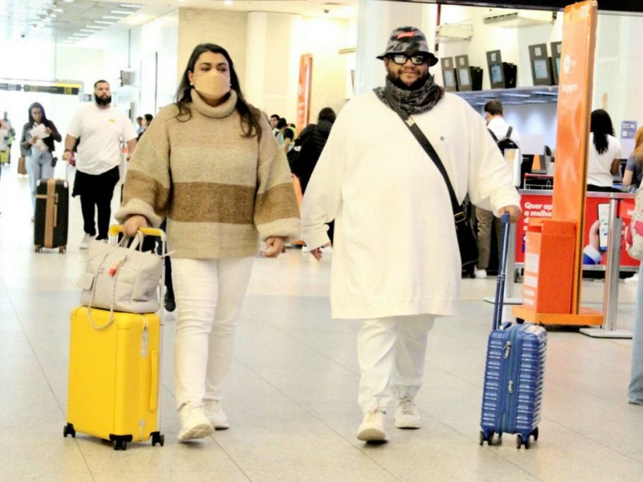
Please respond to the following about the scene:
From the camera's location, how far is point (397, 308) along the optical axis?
4.27m

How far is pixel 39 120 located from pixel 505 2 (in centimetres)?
903

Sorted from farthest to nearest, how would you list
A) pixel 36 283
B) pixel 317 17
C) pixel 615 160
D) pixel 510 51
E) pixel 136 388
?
1. pixel 317 17
2. pixel 510 51
3. pixel 615 160
4. pixel 36 283
5. pixel 136 388

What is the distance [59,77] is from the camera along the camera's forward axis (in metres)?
44.7

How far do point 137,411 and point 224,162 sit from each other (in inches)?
38.0

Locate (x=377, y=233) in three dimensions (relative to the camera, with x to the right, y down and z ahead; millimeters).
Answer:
(214, -29, 4315)

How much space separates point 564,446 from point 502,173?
1107mm

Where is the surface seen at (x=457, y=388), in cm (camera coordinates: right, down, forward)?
(67, 72, 557)

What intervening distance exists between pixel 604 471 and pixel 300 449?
112 cm

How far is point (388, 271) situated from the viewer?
14.2 ft

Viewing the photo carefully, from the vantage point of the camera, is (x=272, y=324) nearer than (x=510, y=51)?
Yes

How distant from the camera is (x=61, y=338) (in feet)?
21.2

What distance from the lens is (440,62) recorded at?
22.1 meters

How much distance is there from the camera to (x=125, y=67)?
4054cm

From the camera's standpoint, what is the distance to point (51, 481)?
12.1 ft

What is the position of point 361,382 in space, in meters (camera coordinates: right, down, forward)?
(0.15, 0.54, 4.32)

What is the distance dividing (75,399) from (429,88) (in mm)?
1790

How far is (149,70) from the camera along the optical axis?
117 feet

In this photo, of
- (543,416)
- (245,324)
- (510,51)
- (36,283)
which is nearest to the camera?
(543,416)

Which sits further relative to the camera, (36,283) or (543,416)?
(36,283)

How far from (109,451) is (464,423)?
1.55 m

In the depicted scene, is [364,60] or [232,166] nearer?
[232,166]

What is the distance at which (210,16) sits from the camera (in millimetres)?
29938
